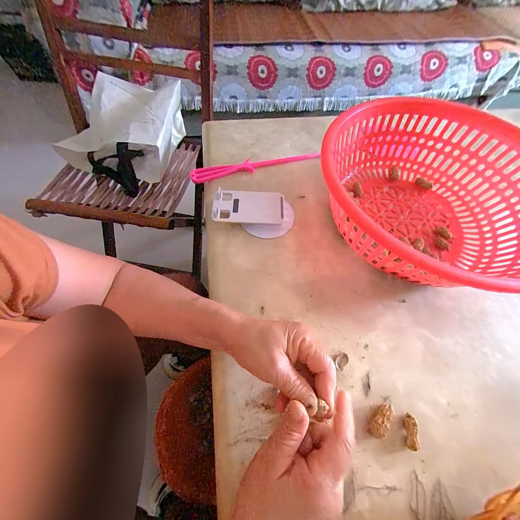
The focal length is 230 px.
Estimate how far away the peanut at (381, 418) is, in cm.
25.8
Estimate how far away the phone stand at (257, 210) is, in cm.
38.1
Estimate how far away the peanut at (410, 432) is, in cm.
25.5
